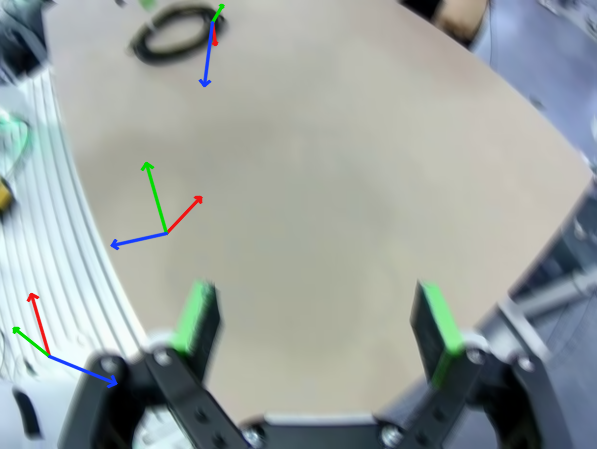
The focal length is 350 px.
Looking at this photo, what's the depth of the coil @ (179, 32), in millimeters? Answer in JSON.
{"answer_mm": 518}

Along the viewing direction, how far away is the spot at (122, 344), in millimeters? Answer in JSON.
{"answer_mm": 465}

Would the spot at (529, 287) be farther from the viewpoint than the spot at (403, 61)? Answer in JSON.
{"answer": true}

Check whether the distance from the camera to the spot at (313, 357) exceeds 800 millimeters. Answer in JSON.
{"answer": false}

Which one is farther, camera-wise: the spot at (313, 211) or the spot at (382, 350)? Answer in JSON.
{"answer": "spot at (313, 211)"}

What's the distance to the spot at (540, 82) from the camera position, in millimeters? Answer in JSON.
{"answer_mm": 1574}

